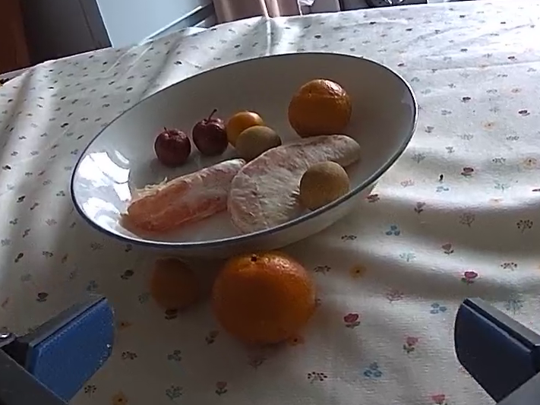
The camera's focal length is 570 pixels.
Prompt: Would the camera flash's light be weaker by the time it reached the large orange @ (x=263, y=296) than at the smaller orange @ (x=242, y=118)?
Response: No

Prompt: Suppose a radar at the camera lens pinged once. Would the echo off the smaller orange @ (x=242, y=118) arrive after the echo off the large orange @ (x=263, y=296)?
Response: Yes

